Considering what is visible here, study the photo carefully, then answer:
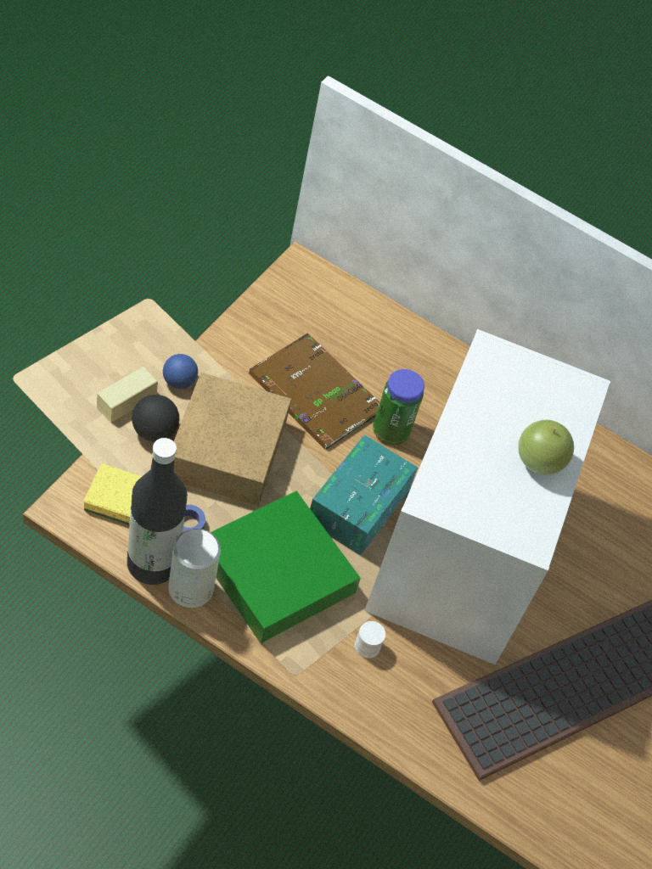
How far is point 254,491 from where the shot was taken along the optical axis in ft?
7.06

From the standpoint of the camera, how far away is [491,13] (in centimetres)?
446.9

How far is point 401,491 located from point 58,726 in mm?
1116

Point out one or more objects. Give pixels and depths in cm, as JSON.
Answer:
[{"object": "bottle", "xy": [156, 517], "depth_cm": 192.3}, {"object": "box", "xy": [362, 494], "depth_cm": 214.2}]

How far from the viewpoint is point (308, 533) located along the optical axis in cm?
211.0

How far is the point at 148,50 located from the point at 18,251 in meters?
0.87

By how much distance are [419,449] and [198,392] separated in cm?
37.1

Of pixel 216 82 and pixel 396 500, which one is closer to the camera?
pixel 396 500

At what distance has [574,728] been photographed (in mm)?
2030

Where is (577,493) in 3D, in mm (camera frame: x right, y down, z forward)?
(406, 95, 2287)

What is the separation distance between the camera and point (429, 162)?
2211 mm

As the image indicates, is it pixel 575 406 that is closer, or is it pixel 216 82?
pixel 575 406

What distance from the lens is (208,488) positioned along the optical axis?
7.135 feet

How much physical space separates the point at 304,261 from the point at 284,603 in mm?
708

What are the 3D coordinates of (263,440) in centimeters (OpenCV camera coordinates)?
(-9.6, 1.0, 217.1)

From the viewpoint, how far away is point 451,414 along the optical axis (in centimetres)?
198.2

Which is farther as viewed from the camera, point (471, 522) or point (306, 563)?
point (306, 563)

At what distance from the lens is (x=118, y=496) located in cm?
212.0
